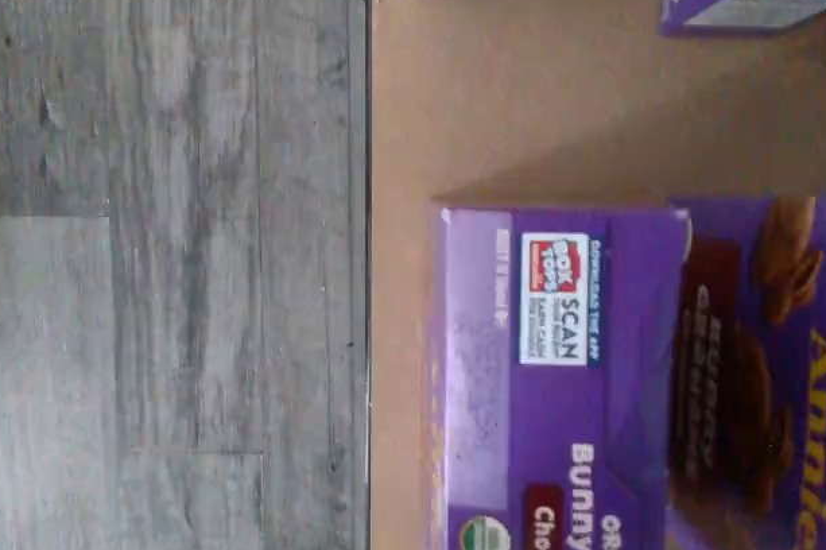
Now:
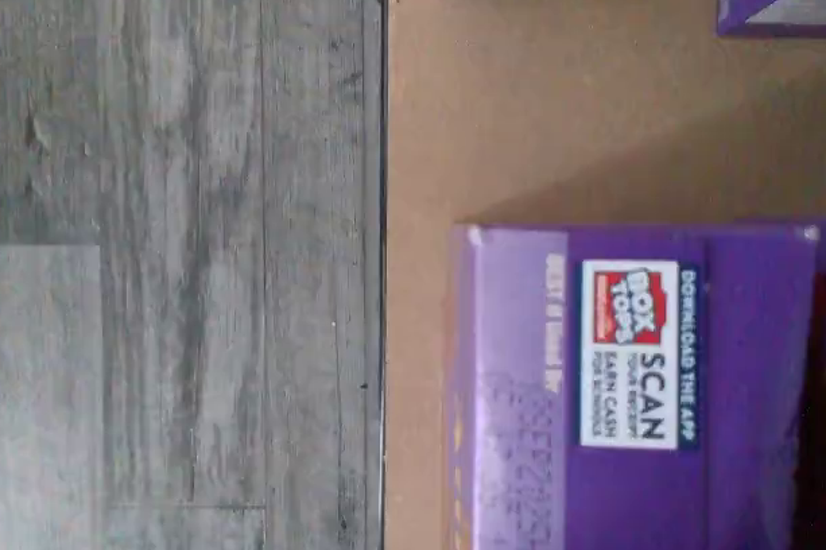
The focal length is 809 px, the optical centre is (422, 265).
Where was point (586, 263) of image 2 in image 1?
[524, 235]
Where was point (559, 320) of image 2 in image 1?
[506, 275]
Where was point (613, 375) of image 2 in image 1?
[543, 314]
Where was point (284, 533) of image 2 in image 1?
[280, 474]
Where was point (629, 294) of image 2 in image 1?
[554, 257]
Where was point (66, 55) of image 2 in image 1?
[76, 43]
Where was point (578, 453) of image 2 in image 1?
[518, 369]
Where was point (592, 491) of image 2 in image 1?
[527, 395]
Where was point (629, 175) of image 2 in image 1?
[584, 157]
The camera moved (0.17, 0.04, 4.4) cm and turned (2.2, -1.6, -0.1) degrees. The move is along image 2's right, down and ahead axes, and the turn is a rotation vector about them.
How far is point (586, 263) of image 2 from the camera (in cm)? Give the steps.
In image 1: (524, 235)
Lens distortion: small
Corrected for the turn = (524, 235) rotated by (-2.2, 1.6, 0.1) degrees = (547, 266)
Disparity in x = 547 − 586 = -39 px
Pixels from centre = 547 − 422 = 125 px
Depth = (focal length × move right − pixels from centre × move ahead) ÷ disparity = (809 × 0.17 − 125 × 4.4) ÷ (-39) = (137.53 − 550) ÷ (-39) = -412.47 ÷ (-39) = 10.6 cm
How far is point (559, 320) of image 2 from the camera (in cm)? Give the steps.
In image 1: (506, 275)
Lens distortion: small
Corrected for the turn = (506, 275) rotated by (-2.2, 1.6, 0.1) degrees = (529, 306)
Disparity in x = 529 − 559 = -30 px
Pixels from centre = 529 − 422 = 107 px
Depth = (focal length × move right − pixels from centre × move ahead) ÷ disparity = (809 × 0.17 − 107 × 4.4) ÷ (-30) = (137.53 − 470.8) ÷ (-30) = -333.27 ÷ (-30) = 11.1 cm
